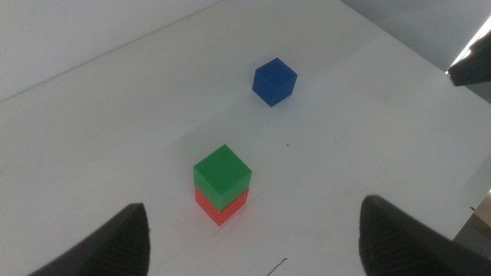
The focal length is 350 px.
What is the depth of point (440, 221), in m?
0.501
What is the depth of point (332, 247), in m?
0.469
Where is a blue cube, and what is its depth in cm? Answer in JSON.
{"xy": [274, 80], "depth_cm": 57.2}
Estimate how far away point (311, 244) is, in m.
0.469
